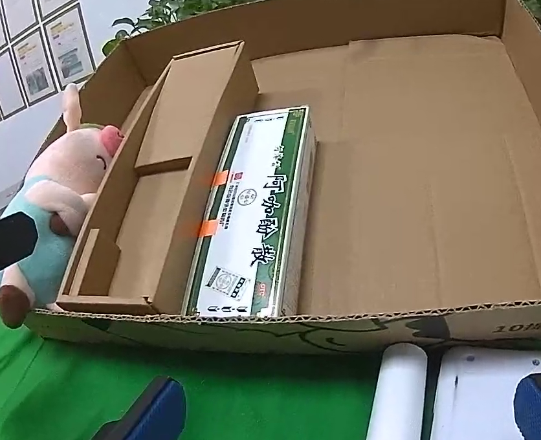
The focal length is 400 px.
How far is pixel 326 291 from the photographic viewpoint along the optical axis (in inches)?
9.84

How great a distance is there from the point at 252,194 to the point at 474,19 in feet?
1.002

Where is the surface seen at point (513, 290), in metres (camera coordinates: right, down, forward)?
(0.148, 0.042, 0.210)

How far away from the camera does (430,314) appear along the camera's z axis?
0.157 meters

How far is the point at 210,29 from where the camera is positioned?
42.1 centimetres

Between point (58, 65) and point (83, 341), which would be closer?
point (83, 341)

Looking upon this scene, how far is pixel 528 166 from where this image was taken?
0.256 m

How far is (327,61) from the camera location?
399 mm

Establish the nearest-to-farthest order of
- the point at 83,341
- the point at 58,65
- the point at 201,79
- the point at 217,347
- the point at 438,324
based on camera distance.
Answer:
the point at 438,324
the point at 217,347
the point at 83,341
the point at 201,79
the point at 58,65

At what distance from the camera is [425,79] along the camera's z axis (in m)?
0.341

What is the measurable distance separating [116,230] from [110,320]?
0.307 ft

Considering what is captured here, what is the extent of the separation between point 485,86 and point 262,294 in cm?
27.6

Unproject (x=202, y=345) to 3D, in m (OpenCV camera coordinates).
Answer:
(-0.043, 0.073, 0.228)

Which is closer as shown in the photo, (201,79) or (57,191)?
(57,191)

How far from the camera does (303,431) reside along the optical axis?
0.621 feet

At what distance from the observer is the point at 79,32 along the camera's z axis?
130.1 centimetres

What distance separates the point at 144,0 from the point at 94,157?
3.822ft

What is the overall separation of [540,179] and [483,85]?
12.1 cm

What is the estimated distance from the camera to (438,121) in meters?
0.307

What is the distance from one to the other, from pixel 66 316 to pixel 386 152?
26.3 cm

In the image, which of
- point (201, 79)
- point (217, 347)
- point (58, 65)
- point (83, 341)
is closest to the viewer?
point (217, 347)

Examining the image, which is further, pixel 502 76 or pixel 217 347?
pixel 502 76

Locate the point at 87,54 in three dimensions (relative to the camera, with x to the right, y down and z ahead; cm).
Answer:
(-73.9, -64.6, 134.3)
